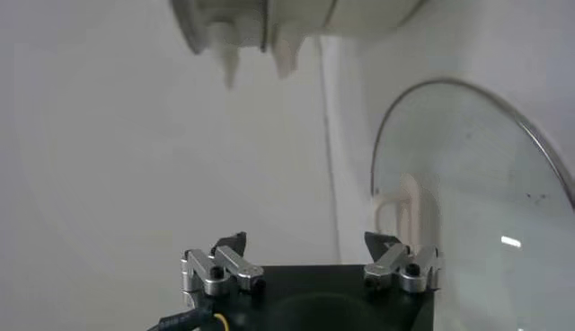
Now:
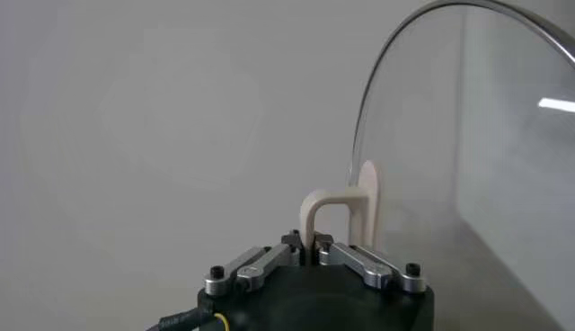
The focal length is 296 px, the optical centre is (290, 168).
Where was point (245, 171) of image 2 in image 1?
[132, 250]
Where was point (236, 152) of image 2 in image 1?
[122, 230]
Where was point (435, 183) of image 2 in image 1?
[321, 252]
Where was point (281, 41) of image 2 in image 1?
[171, 124]
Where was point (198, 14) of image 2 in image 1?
[87, 97]
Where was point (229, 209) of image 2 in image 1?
[112, 294]
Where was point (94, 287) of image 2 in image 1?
out of view
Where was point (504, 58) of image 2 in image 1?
[349, 145]
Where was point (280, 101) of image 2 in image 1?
[170, 178]
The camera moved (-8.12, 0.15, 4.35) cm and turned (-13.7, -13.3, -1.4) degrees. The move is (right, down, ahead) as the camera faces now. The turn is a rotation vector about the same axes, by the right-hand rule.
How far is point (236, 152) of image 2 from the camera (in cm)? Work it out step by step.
Same point in image 1: (122, 230)
Lens distortion: small
With the camera's turn undone = (122, 230) rotated by (13.7, 13.3, 1.4) degrees = (205, 153)
Shift in x = 205 - 236 = -31 px
Pixels from centre = 205 - 290 = -85 px
Depth = (focal length × move right - pixels from centre × move ahead) / shift = (296 × (-8.12) - (-85) × 4.35) / (-31) = (-2403.52 - (-369.75)) / (-31) = -2033.77 / (-31) = 65.6 cm
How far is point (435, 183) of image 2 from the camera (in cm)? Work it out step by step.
Same point in image 1: (321, 252)
Lens distortion: small
With the camera's turn undone = (321, 252) rotated by (13.7, 13.3, 1.4) degrees = (390, 183)
Shift in x = 390 - 435 = -45 px
Pixels from centre = 390 - 290 = 100 px
Depth = (focal length × move right - pixels from centre × move ahead) / shift = (296 × (-8.12) - 100 × 4.35) / (-45) = (-2403.52 - 435) / (-45) = -2838.52 / (-45) = 63.1 cm
